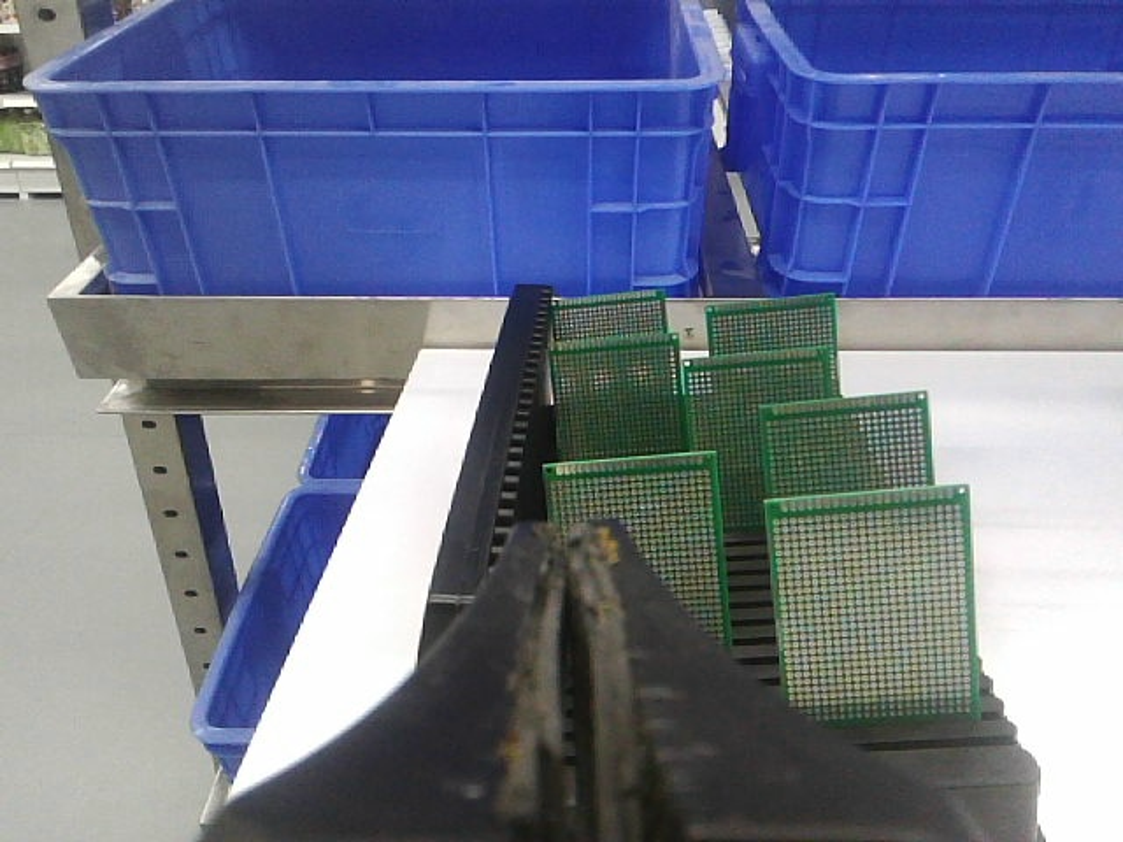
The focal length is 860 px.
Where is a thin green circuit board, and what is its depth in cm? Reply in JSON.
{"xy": [871, 565], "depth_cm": 26.9}
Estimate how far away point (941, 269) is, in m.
0.58
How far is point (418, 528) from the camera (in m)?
0.42
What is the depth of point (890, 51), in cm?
79.0
